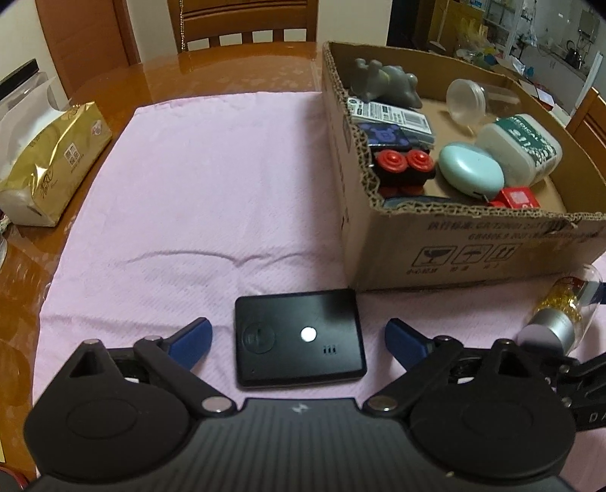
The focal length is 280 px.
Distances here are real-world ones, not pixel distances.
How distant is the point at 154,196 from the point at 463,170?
240 mm

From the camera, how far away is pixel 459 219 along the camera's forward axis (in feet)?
0.337

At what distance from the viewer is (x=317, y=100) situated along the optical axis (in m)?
0.280

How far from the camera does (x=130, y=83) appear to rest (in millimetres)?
350

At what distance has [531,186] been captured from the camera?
7.04 inches

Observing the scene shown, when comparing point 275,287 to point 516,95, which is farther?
point 516,95

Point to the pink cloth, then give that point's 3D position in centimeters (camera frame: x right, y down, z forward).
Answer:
[208,189], at (-7.0, -5.0, 20.7)

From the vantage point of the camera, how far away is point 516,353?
0.237ft

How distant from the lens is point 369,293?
16.4 cm

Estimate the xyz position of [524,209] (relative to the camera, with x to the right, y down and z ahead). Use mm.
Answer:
(108, -21, 102)

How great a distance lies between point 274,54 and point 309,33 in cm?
33.0

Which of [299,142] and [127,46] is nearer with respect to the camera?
[299,142]

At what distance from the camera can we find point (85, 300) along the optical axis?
0.156 meters

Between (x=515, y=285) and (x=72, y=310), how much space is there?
1.068ft

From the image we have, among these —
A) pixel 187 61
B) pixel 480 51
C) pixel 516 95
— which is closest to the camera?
pixel 516 95

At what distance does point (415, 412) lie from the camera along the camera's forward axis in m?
0.054

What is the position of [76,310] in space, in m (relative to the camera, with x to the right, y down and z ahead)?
(-0.158, 0.040, 0.151)

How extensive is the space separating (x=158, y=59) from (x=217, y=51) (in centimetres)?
13.4
